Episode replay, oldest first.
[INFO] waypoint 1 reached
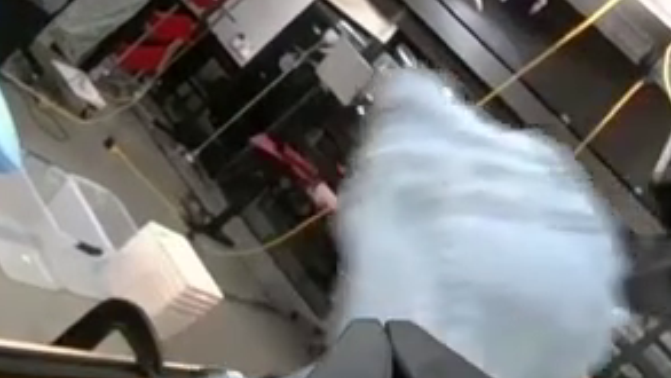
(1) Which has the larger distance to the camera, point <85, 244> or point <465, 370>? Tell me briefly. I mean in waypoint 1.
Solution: Point <85, 244>, it's more distant.
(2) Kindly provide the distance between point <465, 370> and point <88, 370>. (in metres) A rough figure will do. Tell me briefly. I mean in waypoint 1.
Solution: Straight line: 0.7 meters.
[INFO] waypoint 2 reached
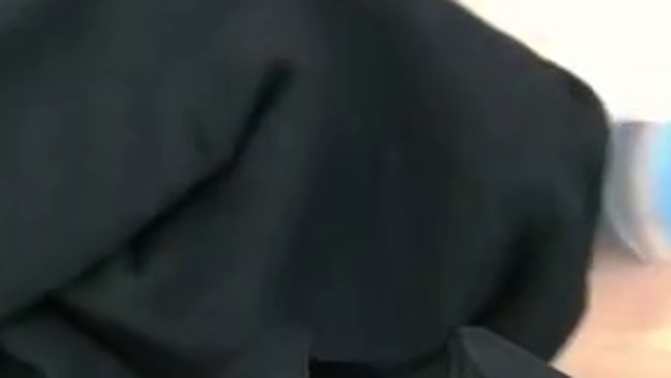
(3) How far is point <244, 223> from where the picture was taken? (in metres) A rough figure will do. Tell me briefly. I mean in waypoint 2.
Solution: Depth: 0.2 meters.
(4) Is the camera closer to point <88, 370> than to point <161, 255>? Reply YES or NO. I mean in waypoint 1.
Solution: YES
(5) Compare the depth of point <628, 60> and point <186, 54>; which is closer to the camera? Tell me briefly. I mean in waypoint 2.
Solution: Point <186, 54> is closest.
